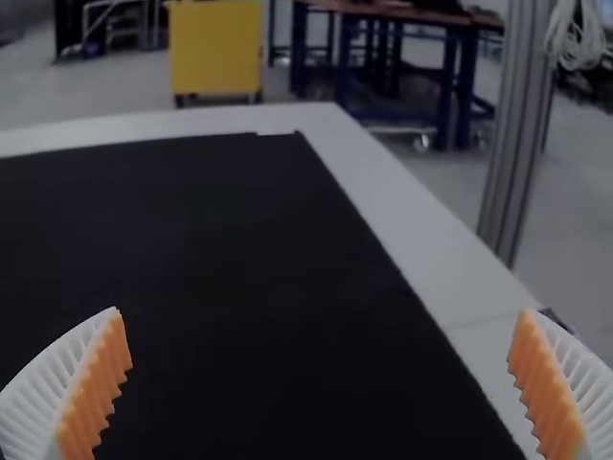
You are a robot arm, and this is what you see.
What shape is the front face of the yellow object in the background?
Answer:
Roughly rectangular
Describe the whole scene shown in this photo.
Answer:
A gripper with two white ribbed fingers, each with an orange inner pad, is held over a flat black surface with a pale border. Nothing is held between the fingers. Behind it is a workshop-like space with a yellow wheeled container, blue-framed tables and a grey metal post.
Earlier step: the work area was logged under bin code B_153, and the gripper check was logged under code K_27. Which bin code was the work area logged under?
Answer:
B_153
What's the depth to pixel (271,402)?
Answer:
0.359m
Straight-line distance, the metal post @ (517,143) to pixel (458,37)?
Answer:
2.290m
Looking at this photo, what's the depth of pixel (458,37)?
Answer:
2.925m
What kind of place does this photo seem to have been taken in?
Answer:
A workshop or industrial space
